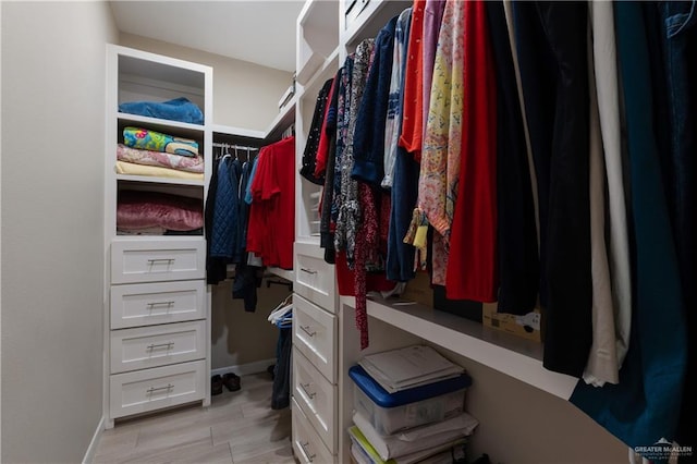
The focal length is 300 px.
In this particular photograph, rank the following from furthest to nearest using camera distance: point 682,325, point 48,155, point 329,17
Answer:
point 329,17
point 48,155
point 682,325

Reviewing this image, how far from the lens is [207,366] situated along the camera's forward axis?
1916 mm

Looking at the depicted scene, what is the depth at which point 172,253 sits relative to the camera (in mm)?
1828

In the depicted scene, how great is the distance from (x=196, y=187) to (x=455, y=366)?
6.48 ft

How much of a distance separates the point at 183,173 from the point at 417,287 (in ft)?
5.41

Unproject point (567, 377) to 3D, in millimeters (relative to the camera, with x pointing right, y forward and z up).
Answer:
(311, 426, -206)

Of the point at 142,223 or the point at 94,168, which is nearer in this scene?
the point at 94,168

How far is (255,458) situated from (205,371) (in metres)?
0.65

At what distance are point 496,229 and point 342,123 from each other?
0.56 metres

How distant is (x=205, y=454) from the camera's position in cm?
150

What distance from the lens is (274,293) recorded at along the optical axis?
2529 millimetres

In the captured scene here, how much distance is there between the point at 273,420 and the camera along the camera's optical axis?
1.78 meters

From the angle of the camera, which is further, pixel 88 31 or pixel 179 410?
pixel 179 410

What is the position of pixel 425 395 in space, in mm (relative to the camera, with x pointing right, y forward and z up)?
(239, 936, -510)

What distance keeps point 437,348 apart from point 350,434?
1.41 feet

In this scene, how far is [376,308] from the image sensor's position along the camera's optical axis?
2.82ft

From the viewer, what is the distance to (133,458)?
147cm

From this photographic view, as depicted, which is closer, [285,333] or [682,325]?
[682,325]

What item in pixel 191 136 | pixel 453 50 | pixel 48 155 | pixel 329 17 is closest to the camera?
pixel 453 50

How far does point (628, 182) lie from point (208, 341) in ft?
6.99

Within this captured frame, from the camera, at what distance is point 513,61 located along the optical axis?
458 mm

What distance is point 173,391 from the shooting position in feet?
5.95

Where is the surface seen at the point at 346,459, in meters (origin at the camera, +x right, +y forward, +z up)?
(-0.01, 1.04, -0.79)
